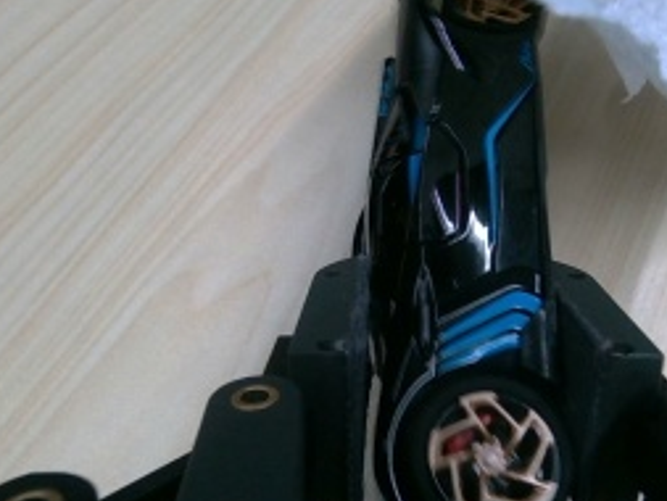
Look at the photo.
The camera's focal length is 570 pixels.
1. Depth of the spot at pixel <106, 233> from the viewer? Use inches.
7.1 inches
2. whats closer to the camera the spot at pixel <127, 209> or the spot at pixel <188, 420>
the spot at pixel <188, 420>
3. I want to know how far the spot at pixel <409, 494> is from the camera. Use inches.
3.0 inches
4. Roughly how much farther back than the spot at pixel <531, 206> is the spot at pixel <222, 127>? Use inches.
4.2 inches
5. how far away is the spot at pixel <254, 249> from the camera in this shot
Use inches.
6.7 inches
